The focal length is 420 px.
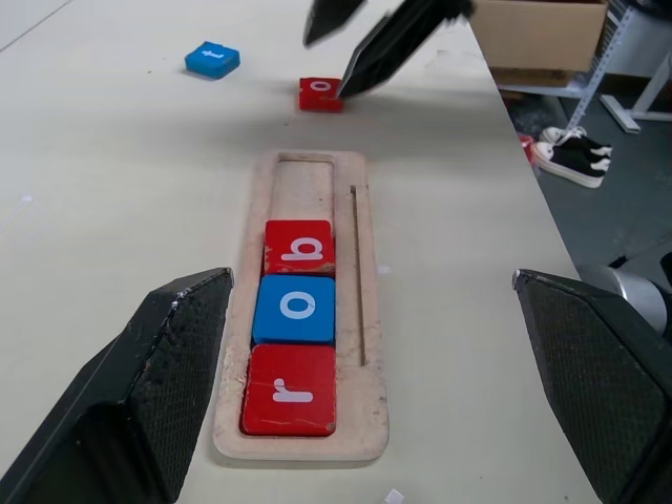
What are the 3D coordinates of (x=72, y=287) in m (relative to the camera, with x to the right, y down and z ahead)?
(-0.113, 0.014, 0.177)

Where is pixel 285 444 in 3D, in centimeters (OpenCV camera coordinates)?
(-1.7, 6.2, 13.4)

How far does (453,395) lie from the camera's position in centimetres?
15.3

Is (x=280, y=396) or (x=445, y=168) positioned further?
(x=445, y=168)

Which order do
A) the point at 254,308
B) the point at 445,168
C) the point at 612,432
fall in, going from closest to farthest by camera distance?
the point at 612,432, the point at 254,308, the point at 445,168

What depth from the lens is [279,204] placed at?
215 mm

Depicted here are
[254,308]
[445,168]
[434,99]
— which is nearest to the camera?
[254,308]

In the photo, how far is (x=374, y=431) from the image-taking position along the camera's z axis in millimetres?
140

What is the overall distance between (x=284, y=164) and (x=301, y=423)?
0.491ft

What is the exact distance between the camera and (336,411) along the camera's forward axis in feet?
0.47

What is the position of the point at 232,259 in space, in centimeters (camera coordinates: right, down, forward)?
(-4.8, 0.3, 19.3)

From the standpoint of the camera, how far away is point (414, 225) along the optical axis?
211 mm

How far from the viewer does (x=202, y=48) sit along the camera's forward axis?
314 mm

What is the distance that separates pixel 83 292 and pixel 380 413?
133 mm

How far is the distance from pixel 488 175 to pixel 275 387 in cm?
17.4

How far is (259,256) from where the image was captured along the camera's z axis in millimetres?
187

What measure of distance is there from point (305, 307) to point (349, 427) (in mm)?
48

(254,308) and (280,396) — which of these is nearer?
(280,396)

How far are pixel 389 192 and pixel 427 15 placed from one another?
3.86 inches

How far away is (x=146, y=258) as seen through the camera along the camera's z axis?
190 millimetres

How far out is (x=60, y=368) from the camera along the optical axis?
0.15 meters

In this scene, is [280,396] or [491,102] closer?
[280,396]

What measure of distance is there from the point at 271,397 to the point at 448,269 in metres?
0.10
